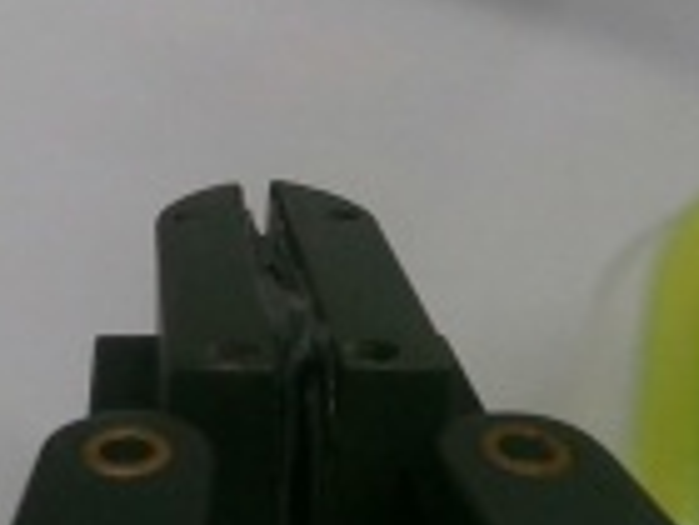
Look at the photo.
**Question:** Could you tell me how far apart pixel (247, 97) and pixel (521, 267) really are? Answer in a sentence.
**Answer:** From pixel (247, 97) to pixel (521, 267) it is 2.2 inches.

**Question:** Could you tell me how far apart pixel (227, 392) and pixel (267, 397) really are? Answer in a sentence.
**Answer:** From pixel (227, 392) to pixel (267, 397) it is 0.1 inches.

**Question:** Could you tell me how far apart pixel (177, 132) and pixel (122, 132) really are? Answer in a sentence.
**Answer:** From pixel (177, 132) to pixel (122, 132) it is 0.4 inches.

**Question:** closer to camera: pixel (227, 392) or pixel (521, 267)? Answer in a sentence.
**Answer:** Of pixel (521, 267) and pixel (227, 392), the one nearer the lens is pixel (227, 392).

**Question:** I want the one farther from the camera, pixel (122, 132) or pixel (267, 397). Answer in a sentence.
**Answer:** Of pixel (122, 132) and pixel (267, 397), the one farther from the camera is pixel (122, 132).

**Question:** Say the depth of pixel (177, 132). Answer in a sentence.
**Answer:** The camera sees pixel (177, 132) at a depth of 7.6 inches.

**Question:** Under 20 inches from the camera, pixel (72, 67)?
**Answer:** Yes.

